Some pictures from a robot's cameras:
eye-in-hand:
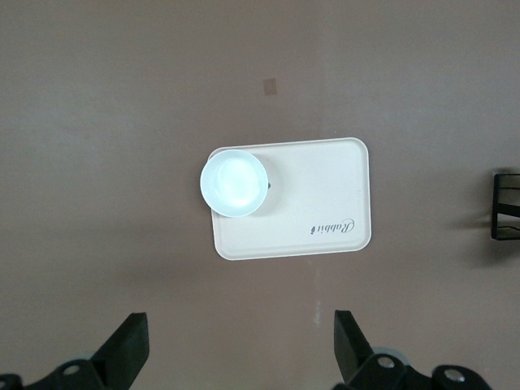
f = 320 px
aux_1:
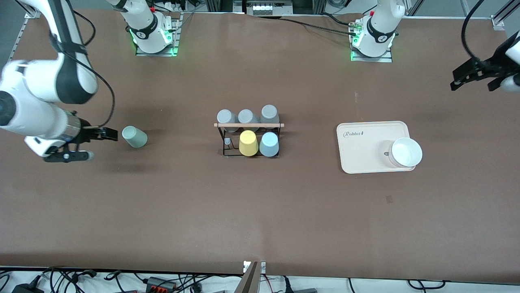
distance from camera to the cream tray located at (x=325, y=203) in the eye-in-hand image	609 mm
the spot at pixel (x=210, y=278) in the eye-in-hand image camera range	626 mm
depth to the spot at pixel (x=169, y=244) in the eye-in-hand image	618 mm
